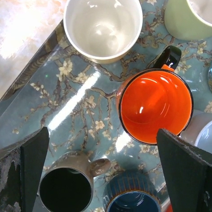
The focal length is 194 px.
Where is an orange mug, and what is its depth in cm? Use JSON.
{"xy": [155, 105], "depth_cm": 30.6}
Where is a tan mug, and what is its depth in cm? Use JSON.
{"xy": [67, 187], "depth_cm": 27.4}
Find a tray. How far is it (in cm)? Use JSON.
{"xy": [66, 100], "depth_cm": 30.6}
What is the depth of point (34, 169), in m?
0.117
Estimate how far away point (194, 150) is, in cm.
10.1
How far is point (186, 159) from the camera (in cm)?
9.5
